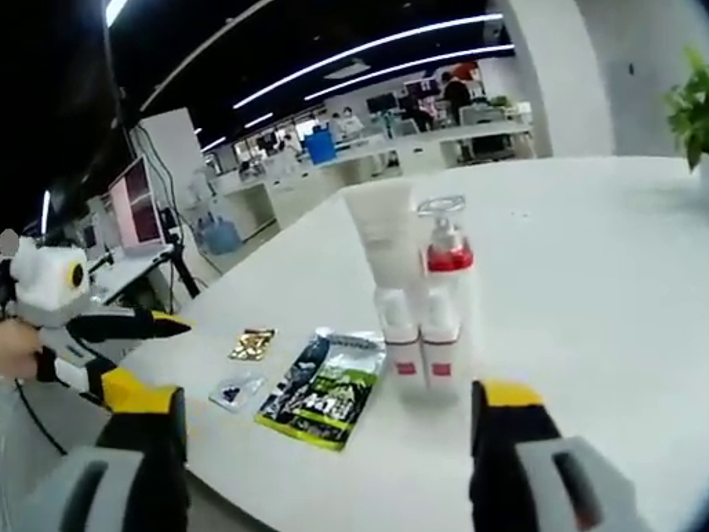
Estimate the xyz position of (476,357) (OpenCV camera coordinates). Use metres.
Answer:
(0.128, 0.094, 0.271)

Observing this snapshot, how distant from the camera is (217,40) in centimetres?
239.5

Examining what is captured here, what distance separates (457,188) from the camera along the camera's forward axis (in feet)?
2.655

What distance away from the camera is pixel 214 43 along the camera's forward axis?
2447 mm

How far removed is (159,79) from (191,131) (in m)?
1.279

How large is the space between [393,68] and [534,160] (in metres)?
5.178

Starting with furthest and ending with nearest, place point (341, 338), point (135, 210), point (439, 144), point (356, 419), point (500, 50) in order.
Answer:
point (500, 50) > point (439, 144) > point (135, 210) > point (341, 338) > point (356, 419)

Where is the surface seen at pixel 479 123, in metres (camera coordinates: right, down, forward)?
(1.555, -1.704, 2.979)

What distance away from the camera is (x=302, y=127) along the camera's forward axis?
203.19 inches

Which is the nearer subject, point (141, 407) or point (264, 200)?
point (141, 407)

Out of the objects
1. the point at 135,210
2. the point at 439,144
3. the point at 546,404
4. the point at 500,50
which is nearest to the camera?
the point at 546,404

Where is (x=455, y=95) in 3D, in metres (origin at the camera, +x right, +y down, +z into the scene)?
(1.485, -2.365, 3.391)

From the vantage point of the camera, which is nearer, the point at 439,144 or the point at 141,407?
the point at 141,407

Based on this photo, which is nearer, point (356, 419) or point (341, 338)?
point (356, 419)

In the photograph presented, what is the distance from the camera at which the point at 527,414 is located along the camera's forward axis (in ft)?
0.238

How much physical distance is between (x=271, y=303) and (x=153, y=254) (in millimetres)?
376

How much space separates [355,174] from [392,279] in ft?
10.456

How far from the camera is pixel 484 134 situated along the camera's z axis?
2081mm

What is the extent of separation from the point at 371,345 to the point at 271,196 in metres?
2.946

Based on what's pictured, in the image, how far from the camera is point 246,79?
3982mm

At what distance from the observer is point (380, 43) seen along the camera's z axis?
147.48 inches

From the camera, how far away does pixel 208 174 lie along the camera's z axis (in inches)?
147.31

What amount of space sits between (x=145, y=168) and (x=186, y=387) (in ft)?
1.694
